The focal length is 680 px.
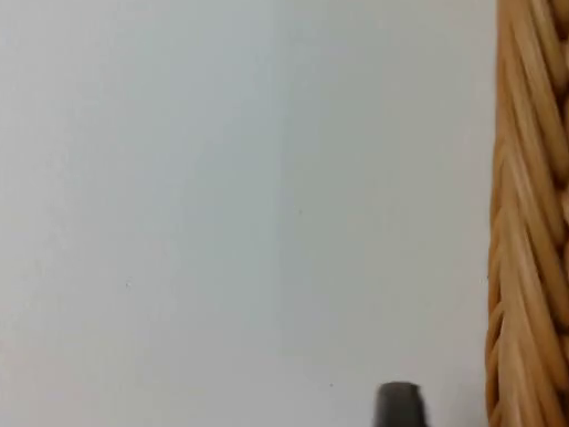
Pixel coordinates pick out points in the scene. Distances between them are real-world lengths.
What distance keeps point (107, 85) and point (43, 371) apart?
0.072m

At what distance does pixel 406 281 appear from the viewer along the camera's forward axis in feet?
0.595

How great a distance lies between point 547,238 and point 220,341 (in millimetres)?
88

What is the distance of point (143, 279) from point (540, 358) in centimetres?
9.8

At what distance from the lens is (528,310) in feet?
0.384

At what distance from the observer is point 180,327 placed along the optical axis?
0.171 metres

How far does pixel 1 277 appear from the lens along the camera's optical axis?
0.547 ft

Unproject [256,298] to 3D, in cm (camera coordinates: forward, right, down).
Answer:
(17.5, -0.7, 2.2)

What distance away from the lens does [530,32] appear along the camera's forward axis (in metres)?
0.121

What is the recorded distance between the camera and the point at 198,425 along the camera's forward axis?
17.0 cm

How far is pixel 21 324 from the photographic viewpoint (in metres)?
0.166

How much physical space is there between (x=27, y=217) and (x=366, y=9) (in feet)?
0.339

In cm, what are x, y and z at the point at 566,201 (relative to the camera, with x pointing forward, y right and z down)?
(12.0, 5.0, -0.2)

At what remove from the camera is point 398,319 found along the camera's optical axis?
7.09 inches

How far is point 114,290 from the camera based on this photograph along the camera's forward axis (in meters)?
0.170

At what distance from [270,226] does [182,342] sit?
0.037 m

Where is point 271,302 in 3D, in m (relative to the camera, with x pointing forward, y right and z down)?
(0.175, -0.003, 0.023)

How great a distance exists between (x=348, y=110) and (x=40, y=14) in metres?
0.081
